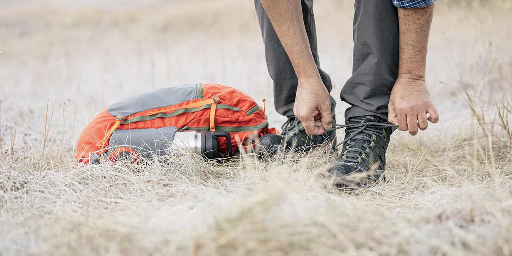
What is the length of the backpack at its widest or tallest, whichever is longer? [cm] 46.4 cm
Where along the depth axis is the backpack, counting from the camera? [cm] 106.2 cm
